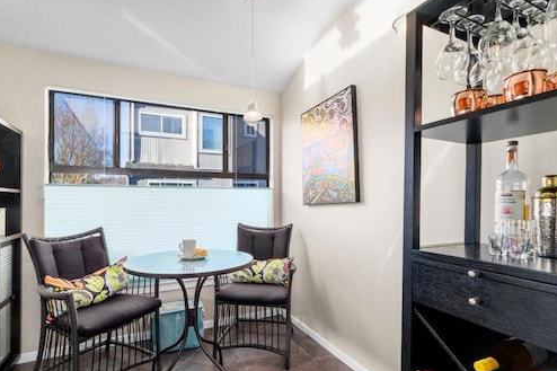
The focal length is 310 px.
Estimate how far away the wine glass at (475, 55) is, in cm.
119.2
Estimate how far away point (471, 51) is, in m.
1.23
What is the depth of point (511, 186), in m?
1.12
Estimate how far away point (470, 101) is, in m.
1.13
